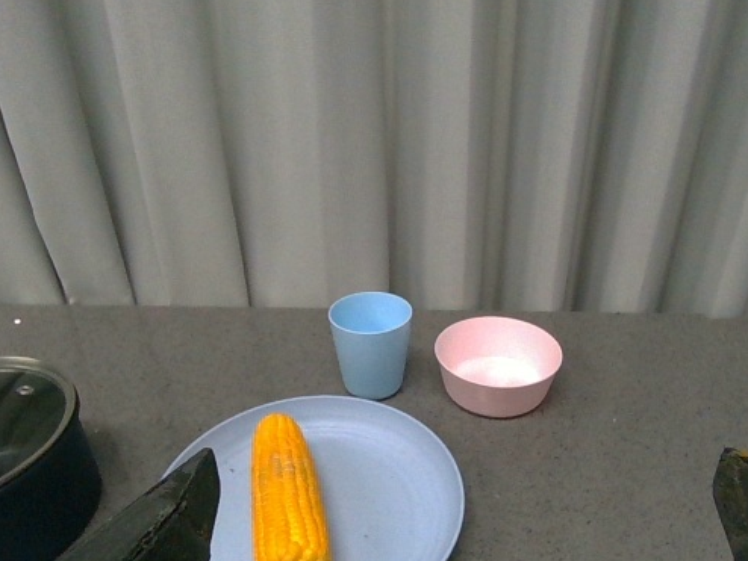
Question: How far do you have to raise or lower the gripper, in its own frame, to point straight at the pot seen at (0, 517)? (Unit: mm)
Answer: 220 millimeters down

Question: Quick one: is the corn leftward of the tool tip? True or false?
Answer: true

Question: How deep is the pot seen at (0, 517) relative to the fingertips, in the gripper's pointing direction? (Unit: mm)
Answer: roughly 188 millimeters

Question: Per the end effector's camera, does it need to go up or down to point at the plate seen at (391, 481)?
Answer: down

